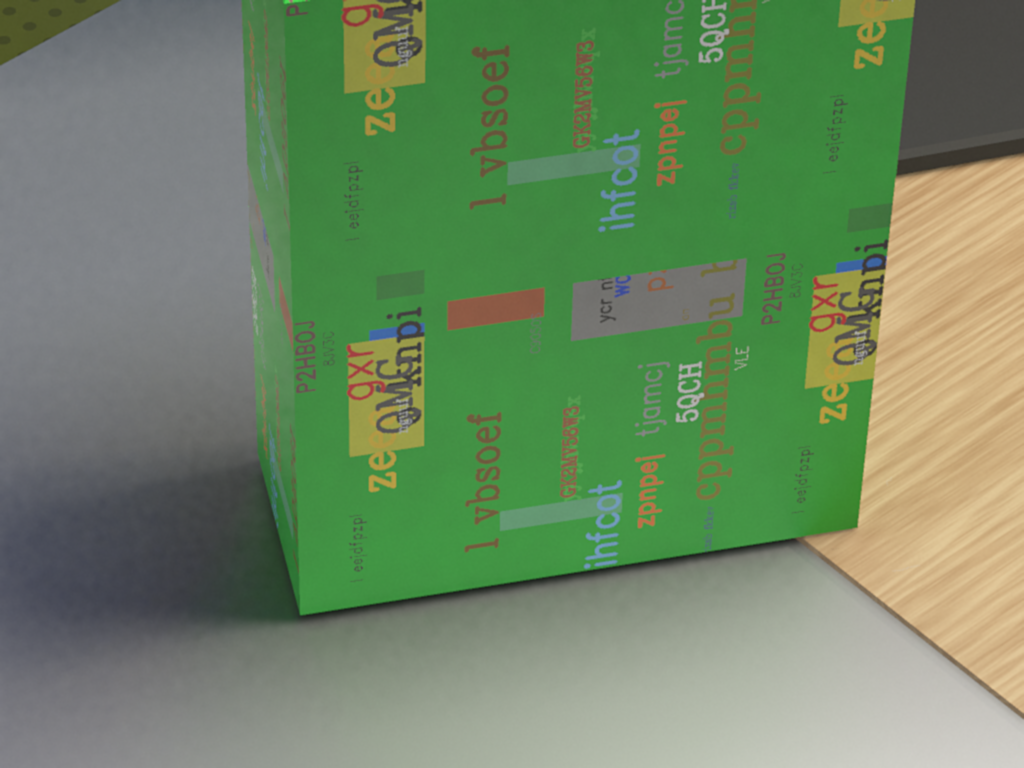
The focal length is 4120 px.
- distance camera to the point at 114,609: 1103 mm.
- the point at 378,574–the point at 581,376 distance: 82 mm.
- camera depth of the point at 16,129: 1244 mm.
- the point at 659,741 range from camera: 1073 mm.
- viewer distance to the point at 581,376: 1061 mm.
